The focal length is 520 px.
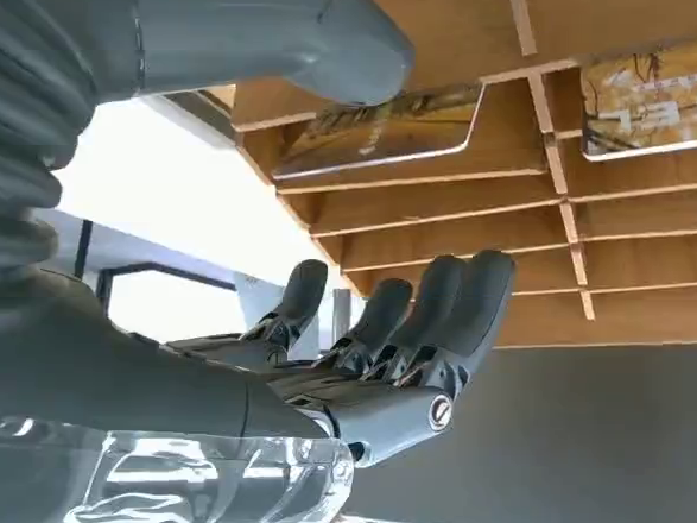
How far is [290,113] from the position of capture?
0.563 ft

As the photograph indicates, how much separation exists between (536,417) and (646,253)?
0.156 m

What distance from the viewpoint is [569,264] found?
20.6 centimetres

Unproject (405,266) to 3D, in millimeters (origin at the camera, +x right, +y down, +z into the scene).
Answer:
(27, 3, 240)

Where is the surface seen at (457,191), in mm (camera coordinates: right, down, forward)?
(42, -26, 191)

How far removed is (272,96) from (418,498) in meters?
0.260

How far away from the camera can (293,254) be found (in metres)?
0.617

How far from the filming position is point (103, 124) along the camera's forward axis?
0.953 ft

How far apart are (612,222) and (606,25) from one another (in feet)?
0.249

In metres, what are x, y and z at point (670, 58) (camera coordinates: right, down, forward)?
(0.078, -0.049, 0.115)

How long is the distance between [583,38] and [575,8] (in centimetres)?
1.0

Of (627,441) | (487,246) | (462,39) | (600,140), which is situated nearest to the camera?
(600,140)

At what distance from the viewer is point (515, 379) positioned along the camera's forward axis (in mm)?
329

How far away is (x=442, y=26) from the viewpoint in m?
0.152

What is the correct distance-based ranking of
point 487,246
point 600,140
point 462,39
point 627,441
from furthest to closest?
point 627,441, point 487,246, point 462,39, point 600,140

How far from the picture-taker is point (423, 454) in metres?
0.333

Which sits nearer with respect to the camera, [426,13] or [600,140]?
[600,140]

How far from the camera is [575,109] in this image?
15.0 cm

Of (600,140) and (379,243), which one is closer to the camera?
(600,140)

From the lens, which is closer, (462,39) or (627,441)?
(462,39)

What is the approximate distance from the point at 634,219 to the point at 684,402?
170 mm

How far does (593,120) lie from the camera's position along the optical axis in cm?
11.2

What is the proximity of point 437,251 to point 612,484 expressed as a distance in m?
0.182
